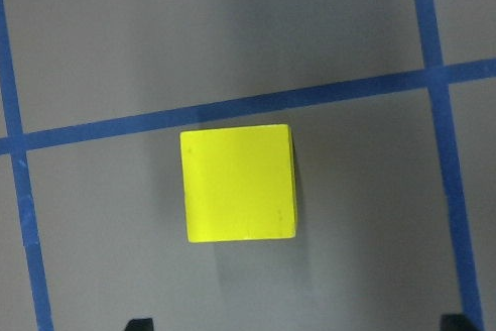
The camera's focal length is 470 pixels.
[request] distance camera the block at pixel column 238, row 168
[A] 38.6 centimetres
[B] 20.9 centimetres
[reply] B
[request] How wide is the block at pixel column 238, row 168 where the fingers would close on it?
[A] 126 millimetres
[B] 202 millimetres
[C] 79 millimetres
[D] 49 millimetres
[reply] D
